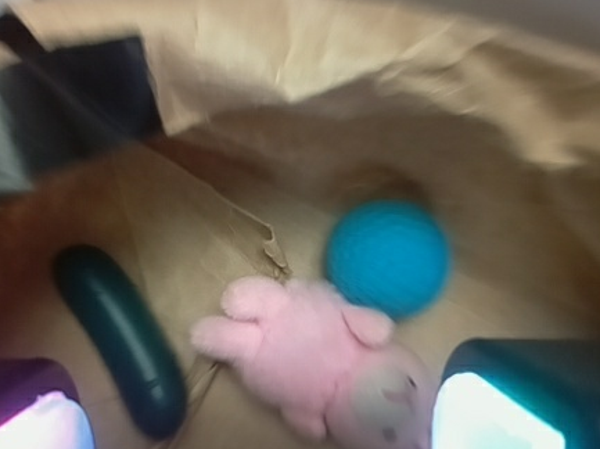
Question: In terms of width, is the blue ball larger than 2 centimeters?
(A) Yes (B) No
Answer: A

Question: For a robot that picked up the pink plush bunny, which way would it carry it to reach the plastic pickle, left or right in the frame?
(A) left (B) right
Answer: A

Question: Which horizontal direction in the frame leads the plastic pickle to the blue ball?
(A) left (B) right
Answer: B

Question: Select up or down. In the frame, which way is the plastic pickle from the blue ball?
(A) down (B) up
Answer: A

